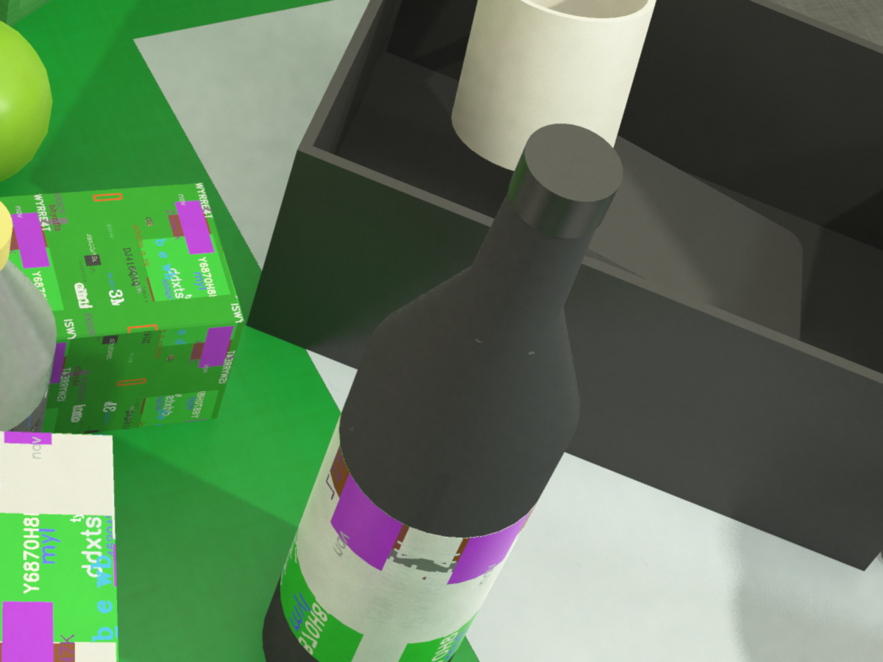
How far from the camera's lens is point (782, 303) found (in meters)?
0.950

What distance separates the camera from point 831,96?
95.6 centimetres

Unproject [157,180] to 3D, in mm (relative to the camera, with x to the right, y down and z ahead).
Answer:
(-133, -70, 932)

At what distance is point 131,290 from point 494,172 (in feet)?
0.810

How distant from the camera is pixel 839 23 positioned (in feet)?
7.097

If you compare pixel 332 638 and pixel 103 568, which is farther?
pixel 332 638

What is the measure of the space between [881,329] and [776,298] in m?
0.072

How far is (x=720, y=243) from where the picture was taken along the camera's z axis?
94.2cm

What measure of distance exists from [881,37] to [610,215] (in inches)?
53.14

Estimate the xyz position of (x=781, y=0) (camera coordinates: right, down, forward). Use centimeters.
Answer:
(37.0, -35.9, 216.2)

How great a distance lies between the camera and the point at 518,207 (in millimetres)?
584

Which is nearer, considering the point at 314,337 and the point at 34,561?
the point at 34,561

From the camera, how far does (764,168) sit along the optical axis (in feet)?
3.288

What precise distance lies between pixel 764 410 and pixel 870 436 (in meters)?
0.045

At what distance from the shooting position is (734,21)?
0.940 metres

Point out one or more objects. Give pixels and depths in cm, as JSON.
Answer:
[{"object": "bottle", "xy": [448, 431], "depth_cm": 63.8}]

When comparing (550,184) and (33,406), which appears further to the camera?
(33,406)

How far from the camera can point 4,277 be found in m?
0.667
